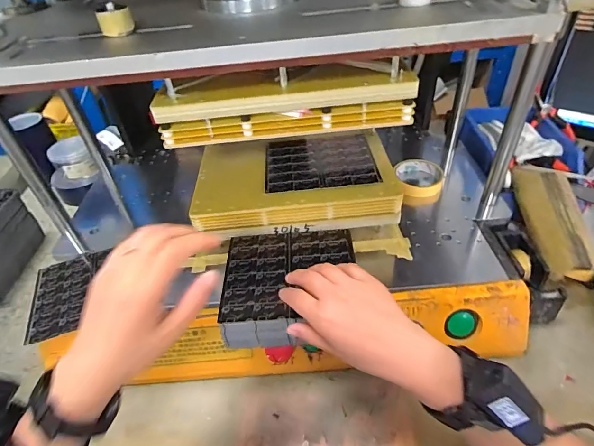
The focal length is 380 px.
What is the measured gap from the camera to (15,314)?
59.5cm

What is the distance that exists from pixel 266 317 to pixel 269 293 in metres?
0.032

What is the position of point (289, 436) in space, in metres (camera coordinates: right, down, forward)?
(-0.009, 0.256, 0.450)

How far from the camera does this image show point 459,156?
75.2 cm

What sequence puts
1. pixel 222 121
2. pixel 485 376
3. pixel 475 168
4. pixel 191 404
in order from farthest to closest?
pixel 475 168
pixel 191 404
pixel 222 121
pixel 485 376

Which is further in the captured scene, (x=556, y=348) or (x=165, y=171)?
(x=165, y=171)

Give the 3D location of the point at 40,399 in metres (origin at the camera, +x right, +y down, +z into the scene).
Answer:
(-0.194, 0.133, 0.285)

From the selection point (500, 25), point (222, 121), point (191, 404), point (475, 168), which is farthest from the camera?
point (475, 168)

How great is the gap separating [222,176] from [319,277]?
0.889ft

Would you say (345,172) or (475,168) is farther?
(475,168)

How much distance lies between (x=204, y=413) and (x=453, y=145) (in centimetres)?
62.9

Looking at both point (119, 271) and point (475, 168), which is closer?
point (119, 271)

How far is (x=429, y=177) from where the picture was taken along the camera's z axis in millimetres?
674

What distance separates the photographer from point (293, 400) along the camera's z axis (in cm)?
48.0

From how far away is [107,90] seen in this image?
2.283ft

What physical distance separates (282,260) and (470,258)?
388mm

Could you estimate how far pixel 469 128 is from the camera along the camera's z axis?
73.0 centimetres

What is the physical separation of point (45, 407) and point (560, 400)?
53.9cm

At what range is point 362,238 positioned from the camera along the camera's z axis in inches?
22.17

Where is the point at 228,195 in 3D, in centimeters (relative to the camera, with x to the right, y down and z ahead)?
(-9.7, -3.9, 53.3)

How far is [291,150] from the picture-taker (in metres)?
0.598

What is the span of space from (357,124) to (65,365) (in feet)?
1.205

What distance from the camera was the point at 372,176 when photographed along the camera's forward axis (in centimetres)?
53.4
